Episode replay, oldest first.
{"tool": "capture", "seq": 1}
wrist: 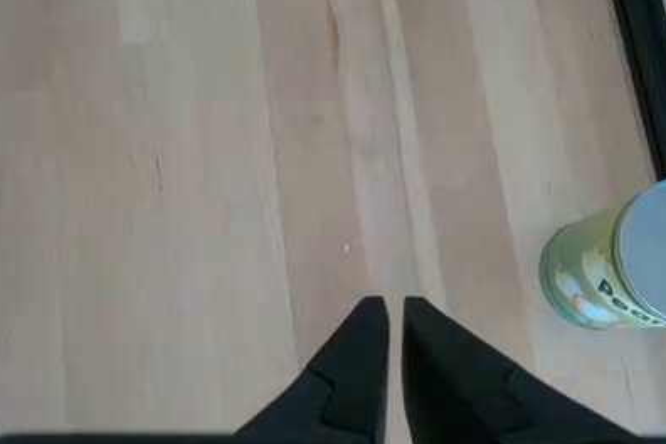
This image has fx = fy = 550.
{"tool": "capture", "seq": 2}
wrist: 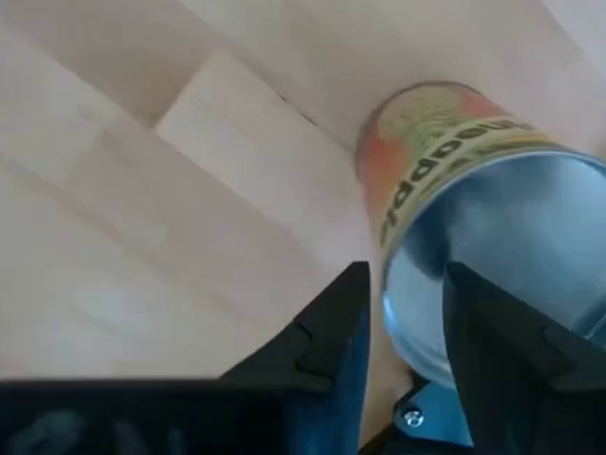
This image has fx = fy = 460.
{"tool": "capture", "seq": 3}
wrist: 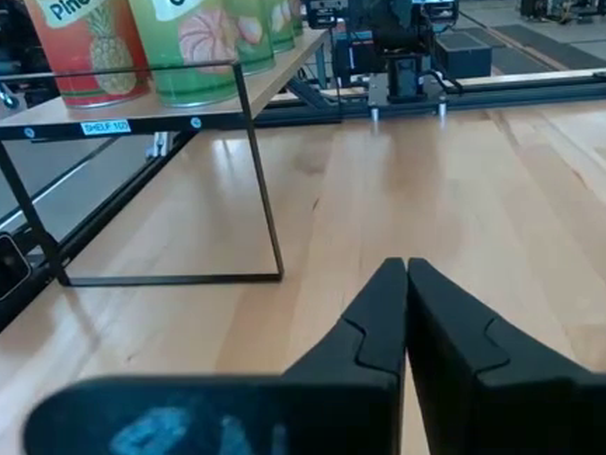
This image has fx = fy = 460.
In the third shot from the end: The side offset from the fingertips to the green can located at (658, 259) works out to five inches right.
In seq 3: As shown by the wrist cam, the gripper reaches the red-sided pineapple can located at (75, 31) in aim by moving up.
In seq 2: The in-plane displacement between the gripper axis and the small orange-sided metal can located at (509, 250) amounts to one inch right and zero inches up.
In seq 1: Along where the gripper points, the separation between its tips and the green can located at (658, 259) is five inches.
